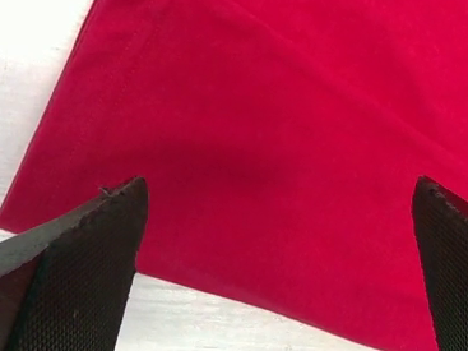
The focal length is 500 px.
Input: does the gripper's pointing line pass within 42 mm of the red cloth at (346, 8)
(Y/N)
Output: Y
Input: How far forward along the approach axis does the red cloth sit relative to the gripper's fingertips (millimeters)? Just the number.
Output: 114
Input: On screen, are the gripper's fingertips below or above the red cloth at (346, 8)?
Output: below
